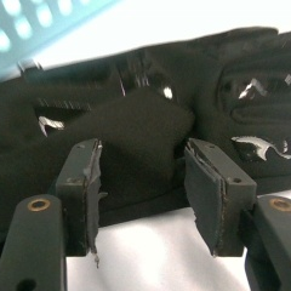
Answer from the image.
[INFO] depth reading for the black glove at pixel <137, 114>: 11.8cm
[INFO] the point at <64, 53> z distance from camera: 16.3cm
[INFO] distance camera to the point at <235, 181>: 7.2cm
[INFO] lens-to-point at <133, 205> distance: 10.0cm
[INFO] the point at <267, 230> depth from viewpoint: 6.2cm
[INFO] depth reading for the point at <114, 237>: 11.2cm
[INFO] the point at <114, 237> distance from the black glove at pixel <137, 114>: 5.4cm
